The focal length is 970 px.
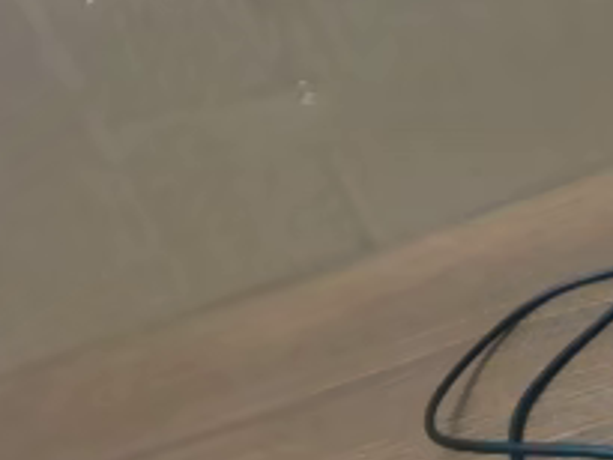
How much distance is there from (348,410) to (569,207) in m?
0.191

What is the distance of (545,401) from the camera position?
1.380 feet

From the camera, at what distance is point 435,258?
60.4 centimetres

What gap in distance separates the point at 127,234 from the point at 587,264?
1.097 ft

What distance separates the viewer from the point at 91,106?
2.182 ft

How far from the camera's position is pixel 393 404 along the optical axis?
1.576 feet

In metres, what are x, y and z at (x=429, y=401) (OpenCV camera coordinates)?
(0.061, 0.083, 0.468)

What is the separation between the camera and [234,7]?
2.015 feet

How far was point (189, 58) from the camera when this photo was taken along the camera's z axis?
63.6 centimetres

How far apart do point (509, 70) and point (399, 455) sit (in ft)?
0.867

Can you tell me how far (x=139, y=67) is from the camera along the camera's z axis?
0.646 meters

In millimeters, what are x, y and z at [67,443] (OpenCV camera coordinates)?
(-140, 129, 619)

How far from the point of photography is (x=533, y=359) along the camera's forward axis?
454 millimetres

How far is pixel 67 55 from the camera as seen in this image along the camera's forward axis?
65.4 cm

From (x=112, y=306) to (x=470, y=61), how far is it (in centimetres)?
31.7

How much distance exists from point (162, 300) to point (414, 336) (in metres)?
0.248

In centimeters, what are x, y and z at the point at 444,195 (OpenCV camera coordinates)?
(9.2, -2.3, 63.5)
